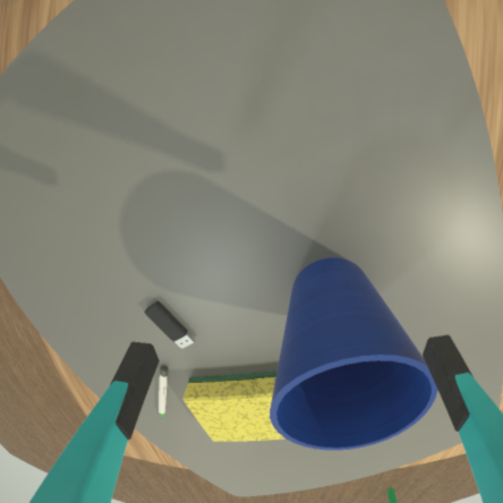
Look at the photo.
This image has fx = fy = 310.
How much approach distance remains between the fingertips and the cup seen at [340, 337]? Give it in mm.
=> Something like 14 millimetres.
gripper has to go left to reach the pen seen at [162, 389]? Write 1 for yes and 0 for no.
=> 1
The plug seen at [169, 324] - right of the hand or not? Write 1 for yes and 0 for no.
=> 0
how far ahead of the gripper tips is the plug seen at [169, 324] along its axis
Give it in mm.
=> Estimated 88 millimetres.
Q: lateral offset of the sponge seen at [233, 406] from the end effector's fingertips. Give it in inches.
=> Maybe 1.8 inches to the left.
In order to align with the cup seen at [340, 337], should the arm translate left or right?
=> Right, no doubt.
